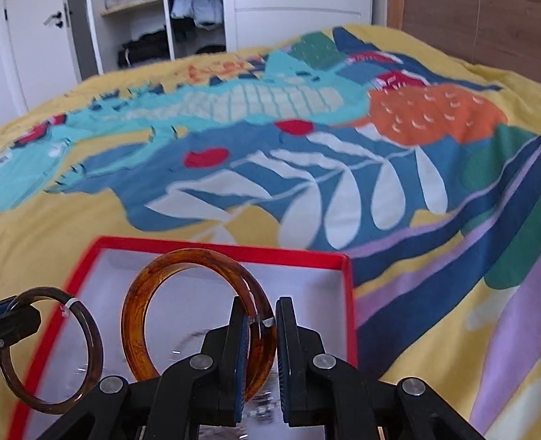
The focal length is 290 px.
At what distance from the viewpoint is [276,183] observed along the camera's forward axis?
31.1 cm

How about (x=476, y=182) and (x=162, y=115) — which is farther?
(x=162, y=115)

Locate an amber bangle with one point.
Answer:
(142, 301)

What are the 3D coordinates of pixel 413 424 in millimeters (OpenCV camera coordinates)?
(33, 46, 48)

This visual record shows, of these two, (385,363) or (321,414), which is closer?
(321,414)

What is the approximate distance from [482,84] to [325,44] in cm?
52.7

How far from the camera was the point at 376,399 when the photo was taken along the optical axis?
0.208 ft

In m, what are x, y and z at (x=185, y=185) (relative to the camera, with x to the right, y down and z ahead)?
(-0.095, -0.039, 0.317)

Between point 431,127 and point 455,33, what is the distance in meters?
0.697

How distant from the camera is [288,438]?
0.449ft

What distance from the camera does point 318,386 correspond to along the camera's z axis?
6.9cm

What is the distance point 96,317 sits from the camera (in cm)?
20.1

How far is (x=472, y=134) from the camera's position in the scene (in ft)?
0.956

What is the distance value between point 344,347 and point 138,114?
1.873ft

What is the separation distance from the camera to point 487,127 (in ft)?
0.916

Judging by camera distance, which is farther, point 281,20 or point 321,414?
point 281,20

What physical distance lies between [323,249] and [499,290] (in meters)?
0.163

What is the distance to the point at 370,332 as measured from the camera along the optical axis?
174 millimetres
